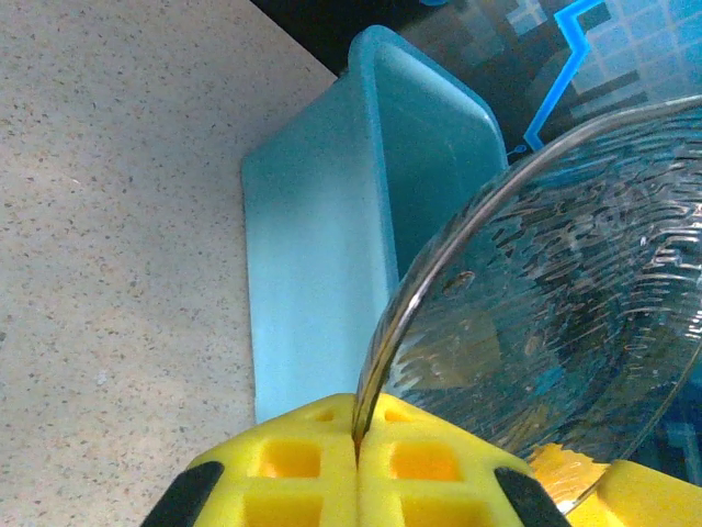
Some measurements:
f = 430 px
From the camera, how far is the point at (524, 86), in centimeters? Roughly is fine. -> approximately 55 centimeters
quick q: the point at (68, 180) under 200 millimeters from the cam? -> no
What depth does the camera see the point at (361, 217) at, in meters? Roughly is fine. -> approximately 0.27 meters
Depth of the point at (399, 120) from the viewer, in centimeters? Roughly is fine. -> approximately 42 centimeters
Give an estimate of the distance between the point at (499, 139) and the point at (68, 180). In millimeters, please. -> approximately 385 millimeters
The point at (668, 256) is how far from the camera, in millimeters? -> approximately 156 millimeters
